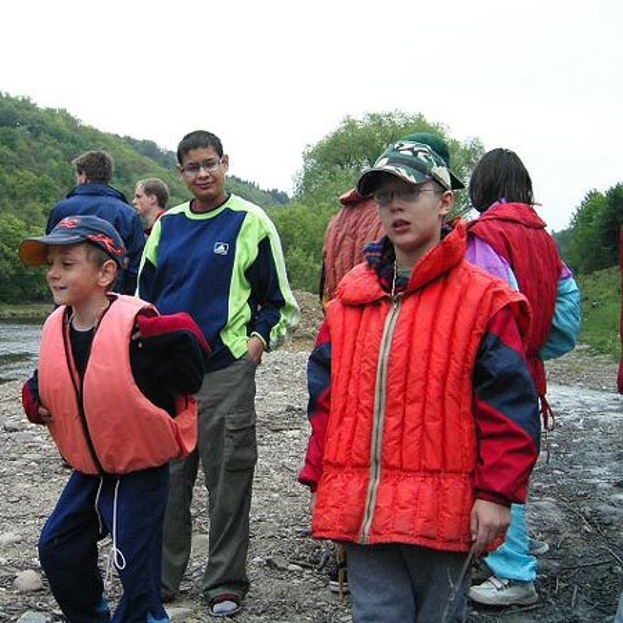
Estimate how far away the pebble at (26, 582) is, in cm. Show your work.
Endpoints: (13, 581), (42, 581)
True size ≈ 16.2 cm
Apparent size = 42 - 13 = 29 px
Focal length ≈ 830 px
Depth = focal length · true size / apparent size = 830 · 16.2 / 29 = 463.7 cm
